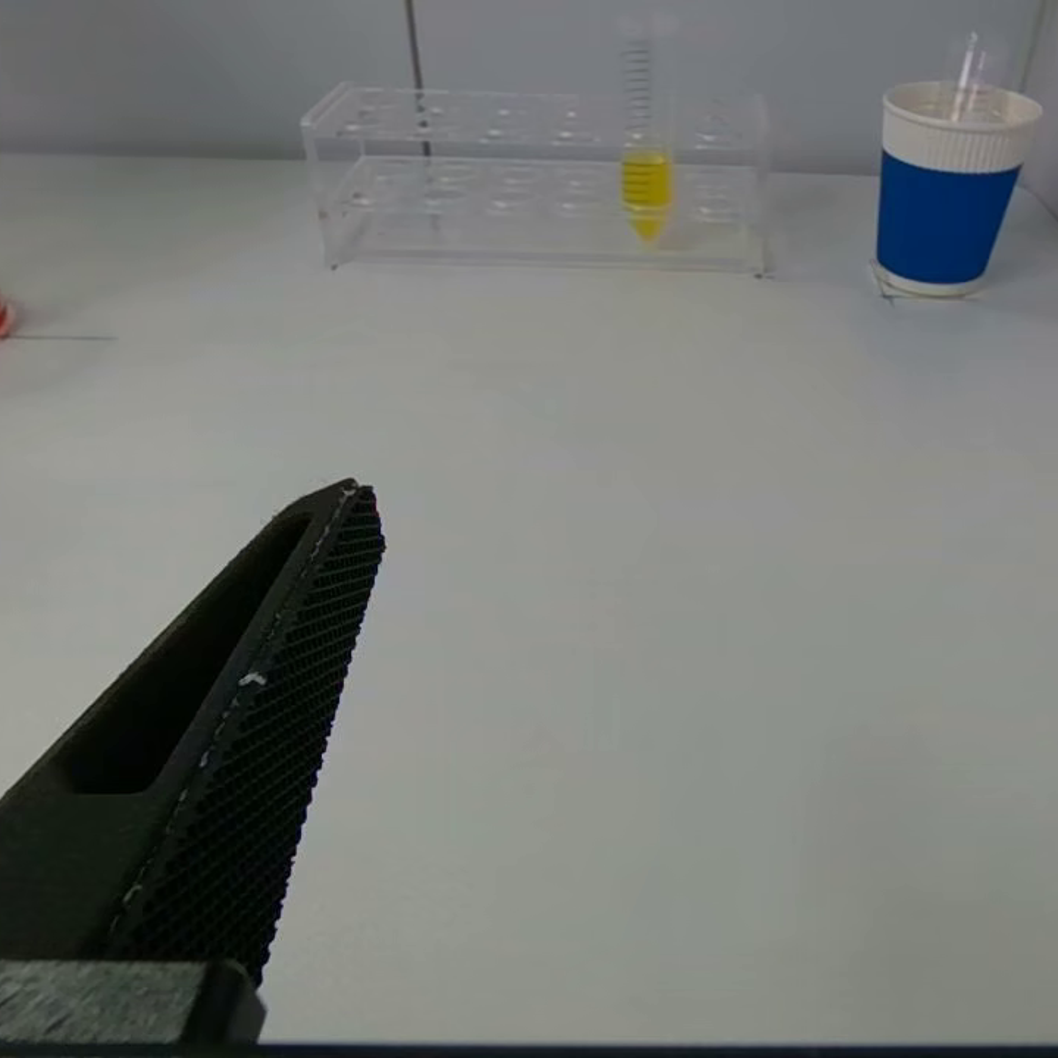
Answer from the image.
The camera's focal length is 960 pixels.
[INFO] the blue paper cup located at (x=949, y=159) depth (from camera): 0.45 metres
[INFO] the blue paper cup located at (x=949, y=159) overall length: 0.09 metres
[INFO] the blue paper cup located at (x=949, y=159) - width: 0.06 metres
